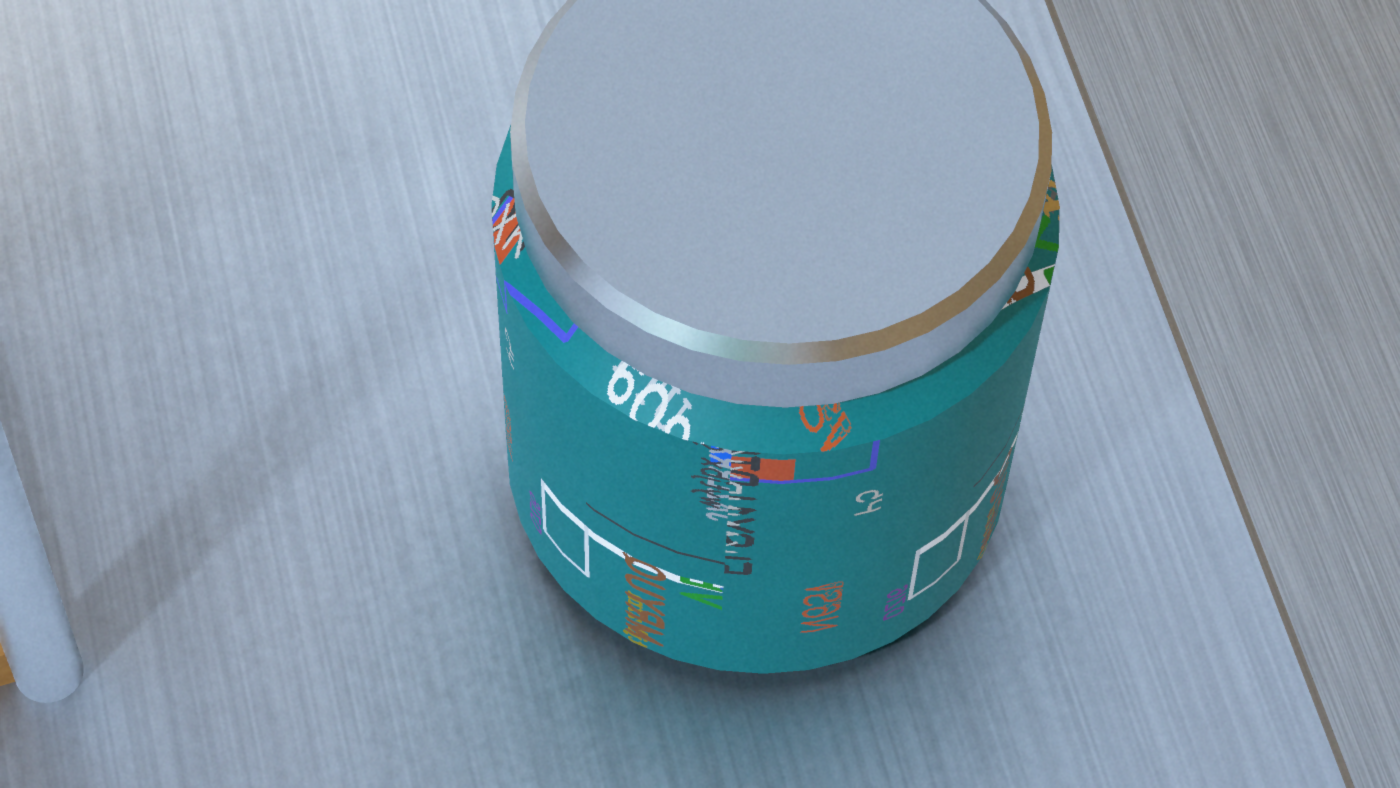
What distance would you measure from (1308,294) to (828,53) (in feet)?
3.902

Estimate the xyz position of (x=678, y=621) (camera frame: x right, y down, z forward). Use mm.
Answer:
(-3, 34, 470)

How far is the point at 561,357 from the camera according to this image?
0.428 meters

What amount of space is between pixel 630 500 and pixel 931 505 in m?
0.043

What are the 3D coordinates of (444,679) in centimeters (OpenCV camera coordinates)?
(-3.9, 4.4, 48.6)

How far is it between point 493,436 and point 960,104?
0.115 meters

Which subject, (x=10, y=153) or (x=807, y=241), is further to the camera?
(x=10, y=153)

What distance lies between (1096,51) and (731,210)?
126.7 cm

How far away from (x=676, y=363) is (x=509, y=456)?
0.079m

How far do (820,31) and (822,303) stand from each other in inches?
1.72

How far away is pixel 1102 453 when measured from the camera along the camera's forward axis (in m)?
0.508

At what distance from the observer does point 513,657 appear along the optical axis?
488 mm

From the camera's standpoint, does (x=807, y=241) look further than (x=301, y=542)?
No

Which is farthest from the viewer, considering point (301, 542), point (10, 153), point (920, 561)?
point (10, 153)

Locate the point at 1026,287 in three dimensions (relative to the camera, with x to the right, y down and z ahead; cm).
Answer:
(4.5, -1.5, 43.3)

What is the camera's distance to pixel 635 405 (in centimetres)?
42.4

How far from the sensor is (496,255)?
43.7 centimetres

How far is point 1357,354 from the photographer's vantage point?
1567 mm

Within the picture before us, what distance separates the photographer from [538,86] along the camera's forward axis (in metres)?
0.427

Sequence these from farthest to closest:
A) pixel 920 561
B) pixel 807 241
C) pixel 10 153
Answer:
pixel 10 153 > pixel 920 561 > pixel 807 241

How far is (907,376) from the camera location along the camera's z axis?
1.373 ft

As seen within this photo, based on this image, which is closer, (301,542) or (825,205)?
(825,205)

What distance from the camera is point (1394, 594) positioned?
1501mm
